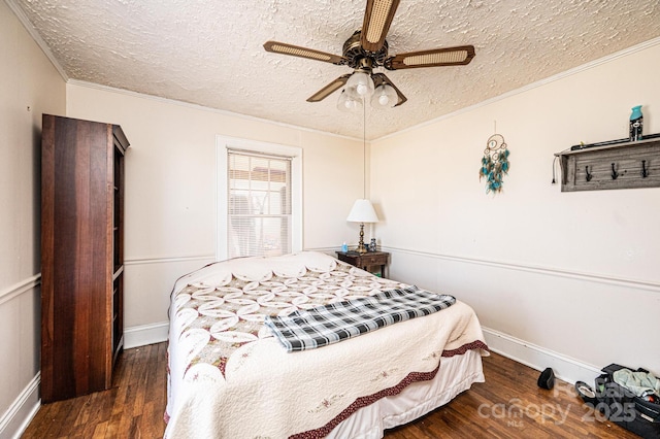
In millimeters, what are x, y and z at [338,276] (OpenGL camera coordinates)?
(89, -579, -2799)

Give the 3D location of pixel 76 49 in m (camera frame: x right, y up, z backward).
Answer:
(-1.82, 1.22, -1.99)

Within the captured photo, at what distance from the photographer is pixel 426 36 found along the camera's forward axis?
1.81 meters

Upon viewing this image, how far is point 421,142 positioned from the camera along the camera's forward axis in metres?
3.47

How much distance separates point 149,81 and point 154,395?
2542 millimetres

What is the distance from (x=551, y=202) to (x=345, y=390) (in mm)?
2247

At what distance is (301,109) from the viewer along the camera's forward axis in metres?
3.03

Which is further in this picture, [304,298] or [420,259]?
[420,259]

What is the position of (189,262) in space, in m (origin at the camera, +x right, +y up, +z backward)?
(-1.50, -0.46, -2.95)

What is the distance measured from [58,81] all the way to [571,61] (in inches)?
159

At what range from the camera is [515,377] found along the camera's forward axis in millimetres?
2246

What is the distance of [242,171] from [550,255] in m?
3.16

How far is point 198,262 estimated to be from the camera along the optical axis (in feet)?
9.84

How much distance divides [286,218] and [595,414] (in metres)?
3.20

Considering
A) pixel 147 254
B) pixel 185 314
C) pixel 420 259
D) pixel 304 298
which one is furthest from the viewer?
pixel 420 259

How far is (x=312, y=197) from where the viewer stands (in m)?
3.71

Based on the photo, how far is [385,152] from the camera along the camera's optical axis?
4023 mm

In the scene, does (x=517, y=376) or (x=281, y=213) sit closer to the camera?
(x=517, y=376)

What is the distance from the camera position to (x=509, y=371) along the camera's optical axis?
234cm

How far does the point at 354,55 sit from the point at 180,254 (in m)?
2.50

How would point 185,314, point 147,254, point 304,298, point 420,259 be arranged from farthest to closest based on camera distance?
point 420,259
point 147,254
point 304,298
point 185,314

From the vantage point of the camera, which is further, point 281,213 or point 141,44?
point 281,213

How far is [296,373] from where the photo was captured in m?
1.28
